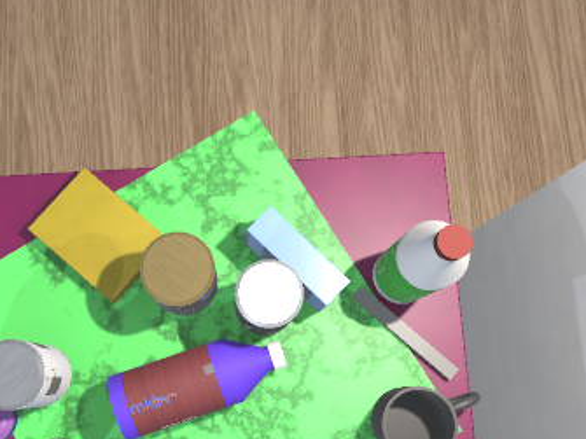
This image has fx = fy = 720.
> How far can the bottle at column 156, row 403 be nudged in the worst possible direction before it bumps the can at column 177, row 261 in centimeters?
About 3.7 centimeters.
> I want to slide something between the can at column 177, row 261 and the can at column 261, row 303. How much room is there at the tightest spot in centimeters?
About 2.3 centimeters.
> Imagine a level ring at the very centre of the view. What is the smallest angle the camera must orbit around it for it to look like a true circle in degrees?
About 13 deg.
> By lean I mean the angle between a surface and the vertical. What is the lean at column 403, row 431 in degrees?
About 90 deg.
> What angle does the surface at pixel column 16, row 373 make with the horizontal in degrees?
About 0 deg.
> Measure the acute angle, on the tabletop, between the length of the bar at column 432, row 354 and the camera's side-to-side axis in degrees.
About 40 deg.
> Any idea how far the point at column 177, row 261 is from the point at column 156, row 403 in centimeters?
About 14.4 centimeters.
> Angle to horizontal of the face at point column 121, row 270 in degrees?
About 1 deg.
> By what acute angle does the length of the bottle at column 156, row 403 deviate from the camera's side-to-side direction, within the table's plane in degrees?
About 19 deg.
